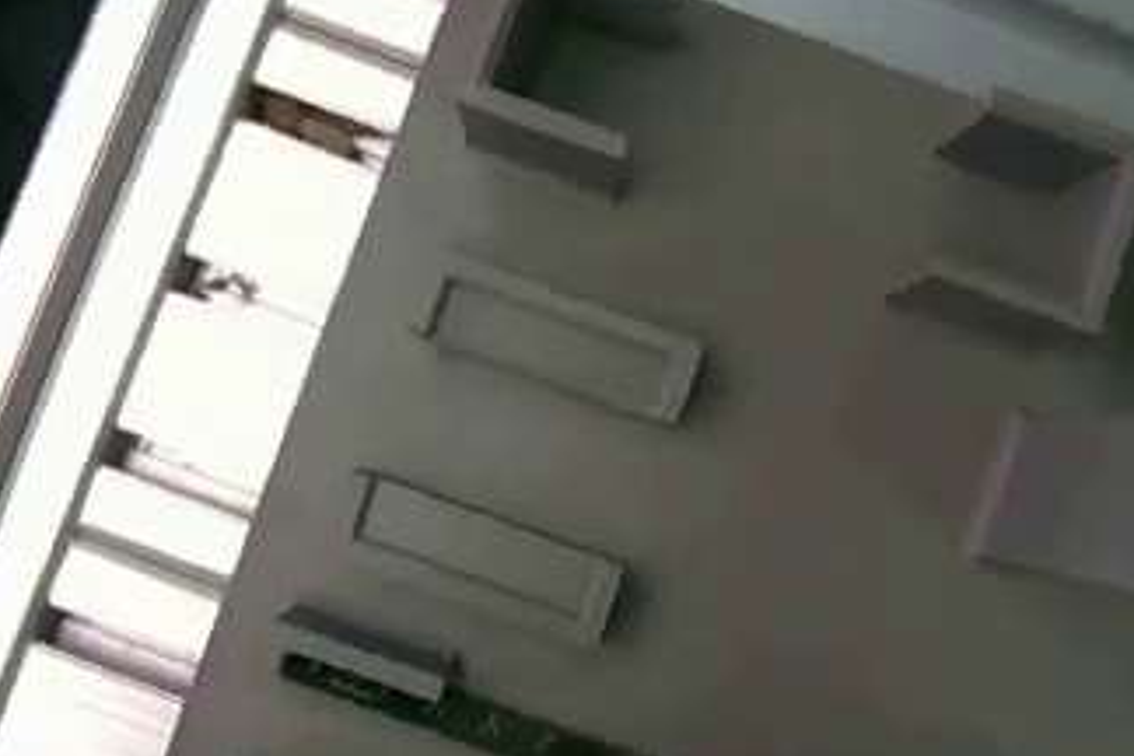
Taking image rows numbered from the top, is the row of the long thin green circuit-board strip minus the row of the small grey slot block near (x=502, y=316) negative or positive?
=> positive
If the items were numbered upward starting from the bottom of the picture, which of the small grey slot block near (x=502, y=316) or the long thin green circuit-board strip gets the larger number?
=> the small grey slot block
